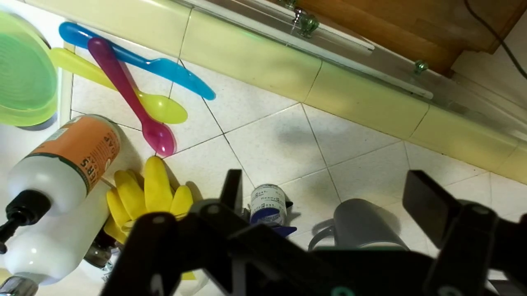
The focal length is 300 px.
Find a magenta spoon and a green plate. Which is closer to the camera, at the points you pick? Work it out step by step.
Magenta spoon: at (158, 135), depth ≈ 38.0 cm
Green plate: at (28, 73), depth ≈ 46.4 cm
Compare the depths: 38.0 < 46.4
Closer: magenta spoon
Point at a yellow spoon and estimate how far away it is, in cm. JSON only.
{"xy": [167, 112], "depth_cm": 37.4}
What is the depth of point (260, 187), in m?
0.437
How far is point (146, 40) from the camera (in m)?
0.325
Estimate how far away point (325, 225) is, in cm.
48.9
